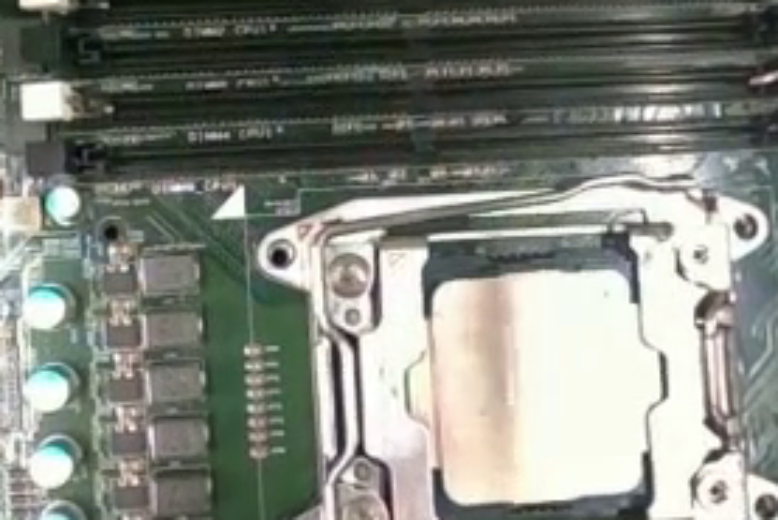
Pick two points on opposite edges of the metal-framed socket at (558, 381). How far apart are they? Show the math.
Real size ≈ 8.2 cm
Opposite edges: (315, 396), (727, 371)
Size in pixels = √((727 - 315)² + (396 - 371)²) = 413 px
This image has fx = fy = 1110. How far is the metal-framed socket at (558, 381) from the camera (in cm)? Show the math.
Depth = focal length · real size / size in pixels = 1110 · 8.2 / 413 = 22.0 cm
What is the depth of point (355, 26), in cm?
22.5
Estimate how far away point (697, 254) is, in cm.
22.3
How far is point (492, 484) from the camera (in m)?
0.214
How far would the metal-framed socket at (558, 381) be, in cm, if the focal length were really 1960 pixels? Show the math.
Depth = focal length · real size / size in pixels = 1960 · 8.2 / 413 = 38.9 cm
